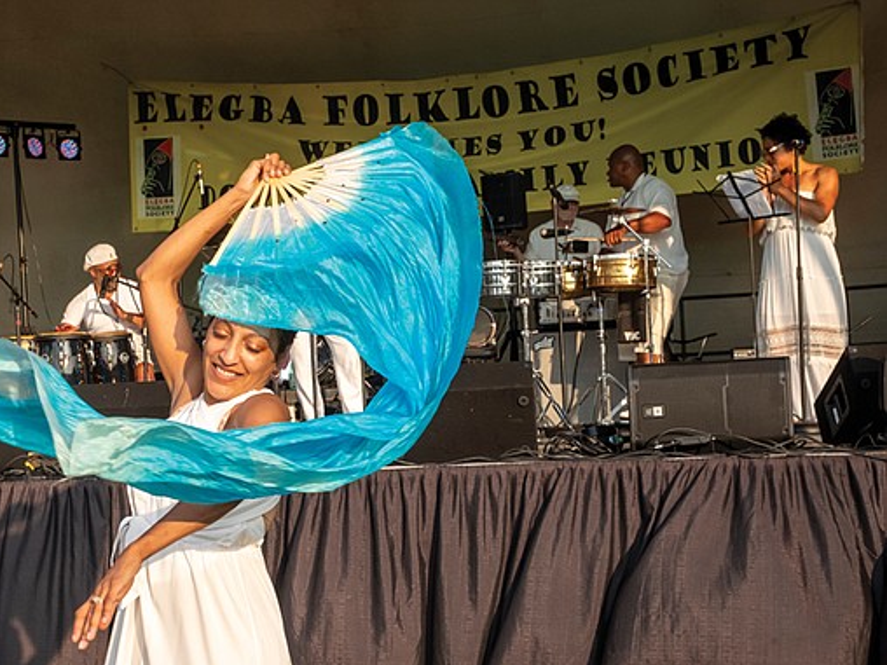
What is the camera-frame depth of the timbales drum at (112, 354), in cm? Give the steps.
Edge pixels: (112, 332), (112, 383)
Real size across the view ≈ 33.0 cm
Apparent size = 383 - 332 = 51 px
Focal length ≈ 1390 px
Depth = focal length · real size / apparent size = 1390 · 33.0 / 51 = 899.4 cm
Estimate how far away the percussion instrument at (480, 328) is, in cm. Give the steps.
Edge pixels: (483, 306), (470, 349)
Real size across the view ≈ 30.6 cm
Apparent size = √((483 - 470)² + (349 - 306)²) = 45 px
Depth = focal length · real size / apparent size = 1390 · 30.6 / 45 = 945.2 cm
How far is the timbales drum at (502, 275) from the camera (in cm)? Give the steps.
Edge pixels: (482, 278), (521, 278)
Real size across the view ≈ 25.6 cm
Apparent size = 521 - 482 = 39 px
Depth = focal length · real size / apparent size = 1390 · 25.6 / 39 = 912.4 cm
